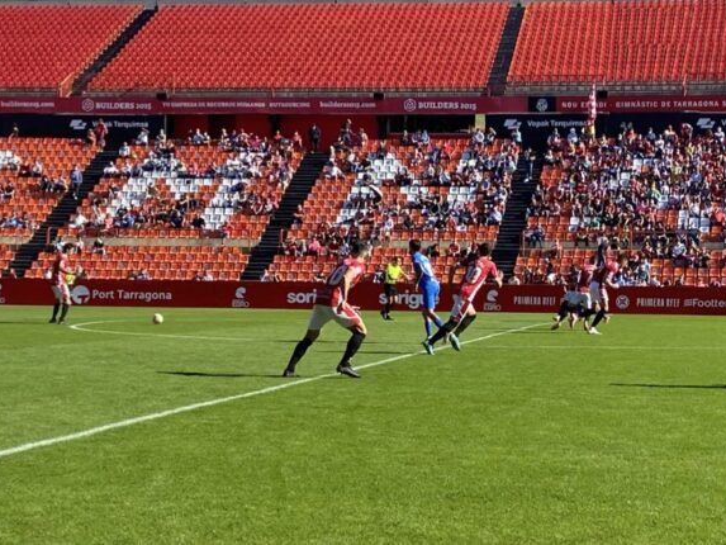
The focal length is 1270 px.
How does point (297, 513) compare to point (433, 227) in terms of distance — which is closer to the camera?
point (297, 513)

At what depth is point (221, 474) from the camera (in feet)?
32.4

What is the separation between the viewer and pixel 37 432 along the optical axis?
12.1 metres

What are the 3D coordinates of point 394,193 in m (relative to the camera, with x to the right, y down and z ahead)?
(1.50, -3.75, 59.97)

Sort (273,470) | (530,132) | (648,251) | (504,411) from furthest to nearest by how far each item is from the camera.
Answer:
(530,132) → (648,251) → (504,411) → (273,470)

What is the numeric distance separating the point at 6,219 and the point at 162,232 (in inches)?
309

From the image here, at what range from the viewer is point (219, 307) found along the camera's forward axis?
52.0 metres

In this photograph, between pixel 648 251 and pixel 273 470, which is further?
pixel 648 251

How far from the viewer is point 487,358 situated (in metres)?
22.7

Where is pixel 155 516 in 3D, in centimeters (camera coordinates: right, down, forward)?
(-137, 160, 832)

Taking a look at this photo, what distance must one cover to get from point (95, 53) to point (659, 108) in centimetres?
3258

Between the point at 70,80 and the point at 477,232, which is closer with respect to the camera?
the point at 477,232

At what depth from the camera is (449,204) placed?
58428mm

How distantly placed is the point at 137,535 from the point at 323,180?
54.3m

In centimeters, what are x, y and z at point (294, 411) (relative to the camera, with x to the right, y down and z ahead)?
(-76, 154, 1403)

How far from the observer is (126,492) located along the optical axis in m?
9.11

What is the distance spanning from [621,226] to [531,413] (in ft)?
138

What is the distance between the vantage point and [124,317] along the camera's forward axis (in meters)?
40.2

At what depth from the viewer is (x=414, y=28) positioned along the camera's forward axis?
73.1m

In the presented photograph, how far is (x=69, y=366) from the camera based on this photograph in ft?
65.4

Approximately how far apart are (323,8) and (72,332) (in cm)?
4999

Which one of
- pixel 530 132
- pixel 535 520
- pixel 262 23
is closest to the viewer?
pixel 535 520

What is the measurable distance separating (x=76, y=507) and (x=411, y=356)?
15.0 meters
